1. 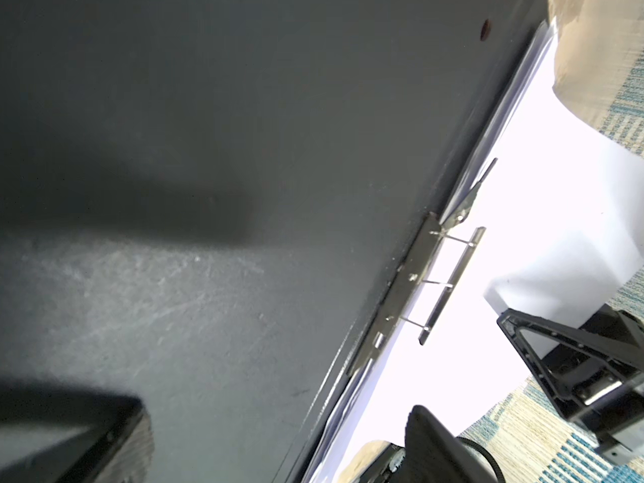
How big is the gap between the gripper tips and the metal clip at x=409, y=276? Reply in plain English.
roughly 11 centimetres
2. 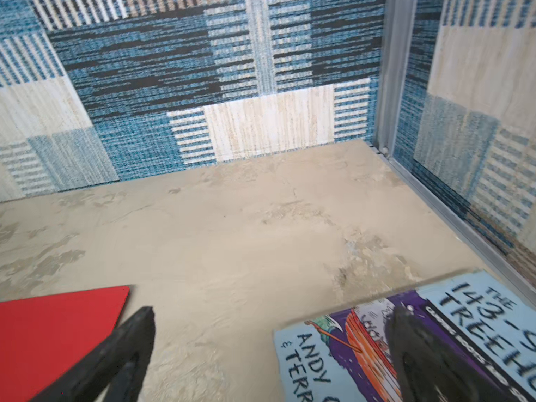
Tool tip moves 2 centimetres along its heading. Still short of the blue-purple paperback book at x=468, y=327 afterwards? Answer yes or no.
Yes.
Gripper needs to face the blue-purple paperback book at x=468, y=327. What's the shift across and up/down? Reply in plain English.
Roughly 15 centimetres right and 8 centimetres down.
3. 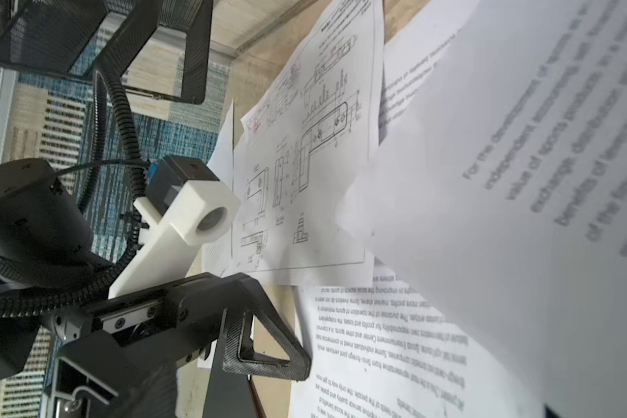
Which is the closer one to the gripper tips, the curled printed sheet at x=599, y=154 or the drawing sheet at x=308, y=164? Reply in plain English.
The curled printed sheet is nearer.
